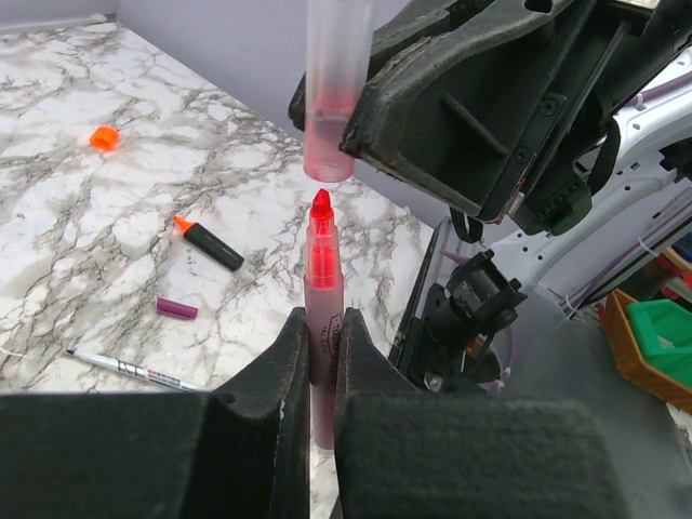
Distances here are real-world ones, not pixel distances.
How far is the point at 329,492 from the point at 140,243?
0.478 meters

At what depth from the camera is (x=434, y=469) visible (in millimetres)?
30

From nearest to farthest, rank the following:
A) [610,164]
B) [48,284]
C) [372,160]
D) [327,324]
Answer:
1. [372,160]
2. [327,324]
3. [610,164]
4. [48,284]

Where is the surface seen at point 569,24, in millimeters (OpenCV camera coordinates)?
(72, -79, 137)

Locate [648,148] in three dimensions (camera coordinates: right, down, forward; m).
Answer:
(0.236, -0.092, 0.331)

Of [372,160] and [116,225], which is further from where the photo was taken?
[116,225]

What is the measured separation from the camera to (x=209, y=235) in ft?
1.678

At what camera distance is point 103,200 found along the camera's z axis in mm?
493

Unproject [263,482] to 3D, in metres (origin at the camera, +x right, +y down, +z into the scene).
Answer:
(-0.012, 0.029, 0.057)

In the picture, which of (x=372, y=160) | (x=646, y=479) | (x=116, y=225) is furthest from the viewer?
(x=646, y=479)

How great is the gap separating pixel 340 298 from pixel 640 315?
2.783 feet

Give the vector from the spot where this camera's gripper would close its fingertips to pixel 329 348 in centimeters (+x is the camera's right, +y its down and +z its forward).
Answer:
(0.1, 0.5, -2.9)

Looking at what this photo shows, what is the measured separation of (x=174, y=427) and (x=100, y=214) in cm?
52.5

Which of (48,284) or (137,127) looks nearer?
(48,284)

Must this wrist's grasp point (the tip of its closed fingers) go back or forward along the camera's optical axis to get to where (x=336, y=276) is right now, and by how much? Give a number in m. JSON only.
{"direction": "back", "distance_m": 0.037}

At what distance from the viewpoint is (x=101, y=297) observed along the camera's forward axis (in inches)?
16.27

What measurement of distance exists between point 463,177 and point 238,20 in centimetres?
76.7

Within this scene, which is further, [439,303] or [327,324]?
[439,303]

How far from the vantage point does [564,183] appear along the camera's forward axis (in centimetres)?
26.2

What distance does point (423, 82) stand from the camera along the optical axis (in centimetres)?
9.7

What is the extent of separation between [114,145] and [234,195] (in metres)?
0.165

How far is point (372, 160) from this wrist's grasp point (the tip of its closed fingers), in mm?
69

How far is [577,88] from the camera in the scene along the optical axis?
0.505ft

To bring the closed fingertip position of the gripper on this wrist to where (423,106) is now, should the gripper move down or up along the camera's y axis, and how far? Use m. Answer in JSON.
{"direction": "up", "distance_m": 0.060}

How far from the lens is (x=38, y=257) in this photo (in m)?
0.410

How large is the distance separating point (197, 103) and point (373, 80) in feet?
2.372

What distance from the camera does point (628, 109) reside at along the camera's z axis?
0.313 m
